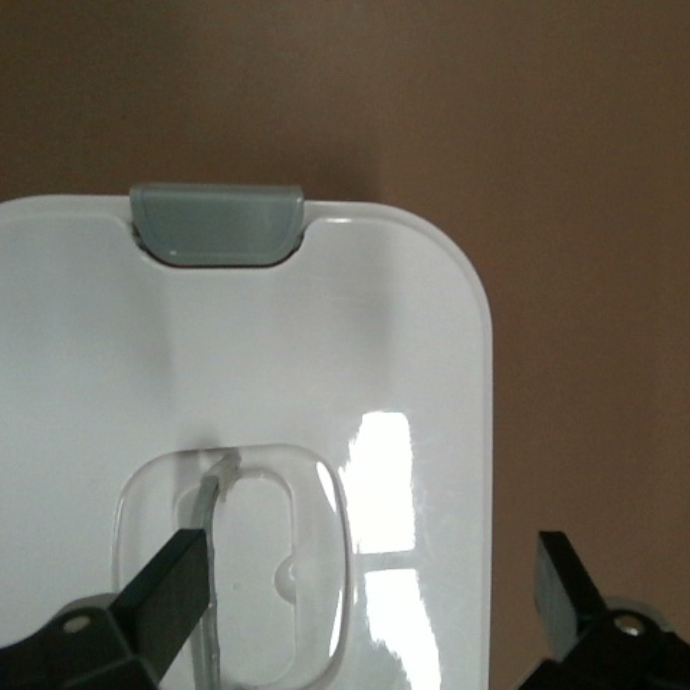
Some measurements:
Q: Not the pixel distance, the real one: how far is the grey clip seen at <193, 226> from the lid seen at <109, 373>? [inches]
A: Approximately 2.6 in
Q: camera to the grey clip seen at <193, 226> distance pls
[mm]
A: Approximately 212 mm
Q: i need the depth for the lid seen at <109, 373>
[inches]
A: Approximately 8.6 in
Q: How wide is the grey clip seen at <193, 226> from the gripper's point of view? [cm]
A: Approximately 3.1 cm
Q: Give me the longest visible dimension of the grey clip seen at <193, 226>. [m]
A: Approximately 0.062 m
